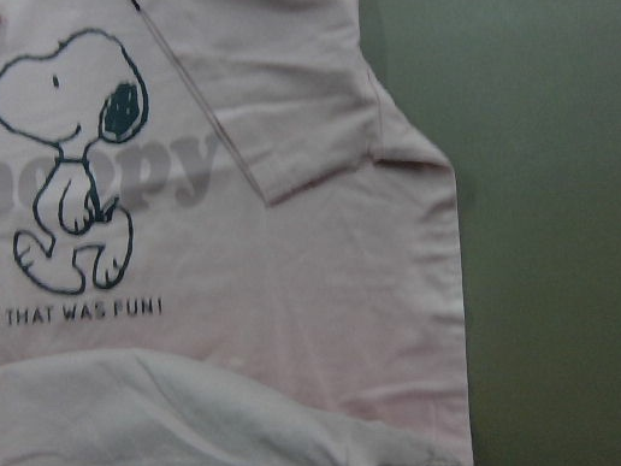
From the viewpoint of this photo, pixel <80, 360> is 13 inches away.
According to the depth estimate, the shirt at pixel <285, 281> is 14 inches from the camera.
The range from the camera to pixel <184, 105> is 14 inches.
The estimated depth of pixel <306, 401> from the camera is 14 inches.
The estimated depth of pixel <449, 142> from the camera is 13 inches.
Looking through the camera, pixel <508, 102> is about 13 inches away.
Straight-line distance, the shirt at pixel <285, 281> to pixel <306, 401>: 3 inches.
